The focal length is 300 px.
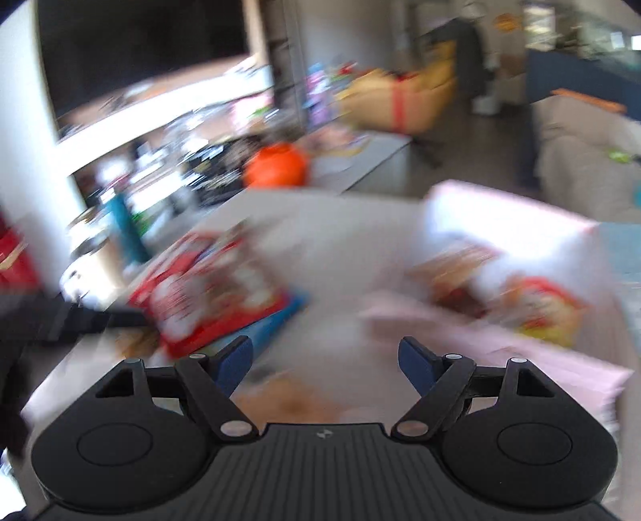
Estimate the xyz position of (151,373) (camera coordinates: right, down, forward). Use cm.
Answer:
(-5.5, 3.2, 7.9)

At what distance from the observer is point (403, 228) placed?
36.3 cm

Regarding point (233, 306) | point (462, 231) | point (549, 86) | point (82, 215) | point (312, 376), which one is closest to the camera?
point (312, 376)

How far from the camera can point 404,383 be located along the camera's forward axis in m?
0.207

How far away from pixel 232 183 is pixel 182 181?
6.02 inches

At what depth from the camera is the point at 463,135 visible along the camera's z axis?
2.340 metres

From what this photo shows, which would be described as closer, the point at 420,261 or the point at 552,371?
the point at 552,371

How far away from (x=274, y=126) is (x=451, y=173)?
1.397 meters

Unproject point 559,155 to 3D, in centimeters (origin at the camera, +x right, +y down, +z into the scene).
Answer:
(99.8, -49.0, 91.0)

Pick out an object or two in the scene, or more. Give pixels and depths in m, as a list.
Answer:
- pink box (500, 345): 0.151 m
- yellow-red snack bag (548, 308): 0.213 m
- teal bottle (124, 225): 0.535 m
- blue packet (276, 320): 0.259 m
- can (96, 256): 0.411 m

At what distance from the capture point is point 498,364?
158mm

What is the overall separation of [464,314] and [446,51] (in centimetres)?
177.9

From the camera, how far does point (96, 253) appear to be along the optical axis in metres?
0.410

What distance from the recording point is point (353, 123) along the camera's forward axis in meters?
1.721

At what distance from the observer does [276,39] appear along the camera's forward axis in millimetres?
2046

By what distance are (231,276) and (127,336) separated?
121mm

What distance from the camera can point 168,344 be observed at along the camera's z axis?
233 millimetres
